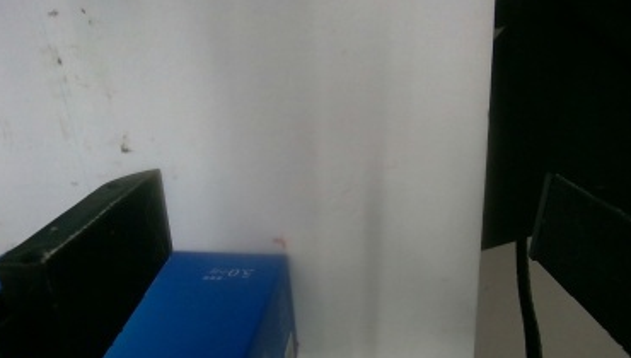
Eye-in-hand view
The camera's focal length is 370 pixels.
**Question:** What depth does the camera see the carton located at (207, 316) at?
**Answer:** 22.1 cm

**Question:** If I'm looking through this camera, how far away is point (232, 149)?
**Answer:** 26.4 cm

**Question:** What's the z-distance of point (555, 135) from the camera?
**Answer:** 31.2 cm

**Question:** I want to know how far point (115, 91) is from the camera.
**Answer:** 26.2 cm

**Question:** Judging from the image, how far is the carton located at (207, 316) from point (555, 135)?
**Answer:** 30.6 cm

**Question:** What distance separates point (558, 118) from the camera?
**Answer:** 30.8 cm

